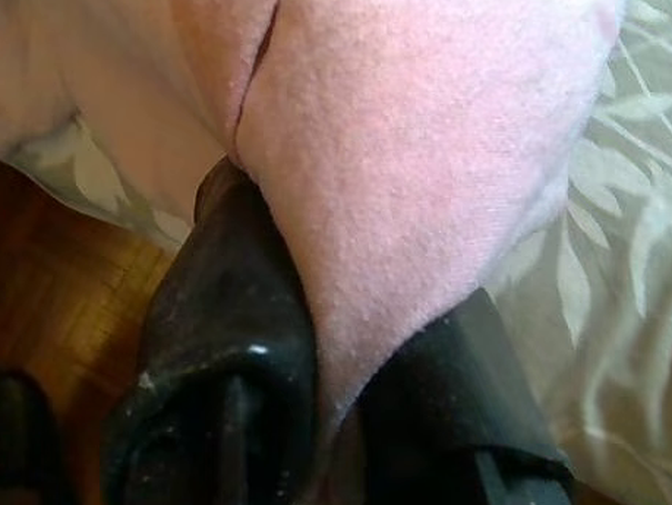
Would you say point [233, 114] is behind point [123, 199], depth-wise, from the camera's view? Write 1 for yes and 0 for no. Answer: 0
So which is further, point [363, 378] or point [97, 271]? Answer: point [97, 271]
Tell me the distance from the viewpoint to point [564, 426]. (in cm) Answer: 30.5
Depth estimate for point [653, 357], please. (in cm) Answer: 30.0
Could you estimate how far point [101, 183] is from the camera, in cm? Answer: 28.3
